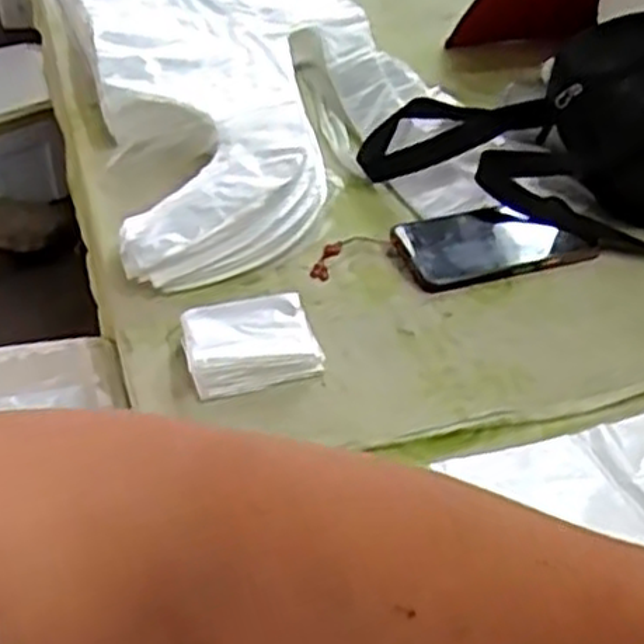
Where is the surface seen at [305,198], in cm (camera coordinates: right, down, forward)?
(-1.4, -10.3, 77.0)

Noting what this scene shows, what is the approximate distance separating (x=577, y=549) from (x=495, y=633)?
4.6 cm

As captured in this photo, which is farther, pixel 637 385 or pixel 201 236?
pixel 201 236

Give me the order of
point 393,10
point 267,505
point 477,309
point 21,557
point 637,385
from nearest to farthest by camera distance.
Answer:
point 21,557 → point 267,505 → point 637,385 → point 477,309 → point 393,10

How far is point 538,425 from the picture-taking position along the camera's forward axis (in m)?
0.590

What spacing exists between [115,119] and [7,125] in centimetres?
108.1

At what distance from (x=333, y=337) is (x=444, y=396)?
9.5 centimetres

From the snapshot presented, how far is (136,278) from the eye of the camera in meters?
0.699

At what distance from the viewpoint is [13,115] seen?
1893 millimetres

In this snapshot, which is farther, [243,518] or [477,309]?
[477,309]

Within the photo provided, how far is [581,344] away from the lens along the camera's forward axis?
64.5cm

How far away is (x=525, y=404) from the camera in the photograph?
0.605 m

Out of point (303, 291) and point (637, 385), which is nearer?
point (637, 385)

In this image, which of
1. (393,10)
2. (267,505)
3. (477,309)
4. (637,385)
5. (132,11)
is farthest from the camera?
(393,10)

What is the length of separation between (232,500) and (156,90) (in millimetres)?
745

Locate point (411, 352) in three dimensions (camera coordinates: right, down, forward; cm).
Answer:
(6.4, 2.2, 64.8)

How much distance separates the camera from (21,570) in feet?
0.751

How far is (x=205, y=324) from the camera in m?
0.635

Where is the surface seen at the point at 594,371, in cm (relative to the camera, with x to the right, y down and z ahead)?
(18.9, 3.4, 62.1)

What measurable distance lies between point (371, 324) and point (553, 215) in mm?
218

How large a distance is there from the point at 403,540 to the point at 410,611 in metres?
0.021

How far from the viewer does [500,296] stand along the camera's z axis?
0.702 meters

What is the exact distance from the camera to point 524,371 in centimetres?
63.0
